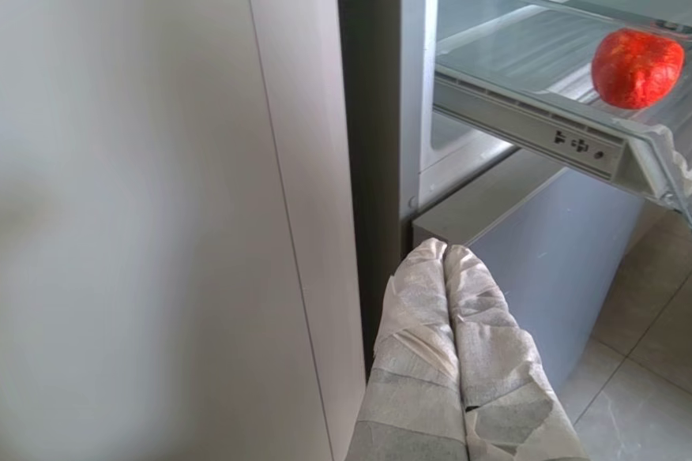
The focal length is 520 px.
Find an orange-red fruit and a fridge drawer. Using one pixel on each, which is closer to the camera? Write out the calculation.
Orange-red fruit: pixel (637, 61), depth ≈ 46.0 cm
Fridge drawer: pixel (532, 50), depth ≈ 56.8 cm
Compare the depths: 46.0 < 56.8
Closer: orange-red fruit
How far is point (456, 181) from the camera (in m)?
0.508
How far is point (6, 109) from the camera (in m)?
0.221
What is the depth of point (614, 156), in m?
0.373
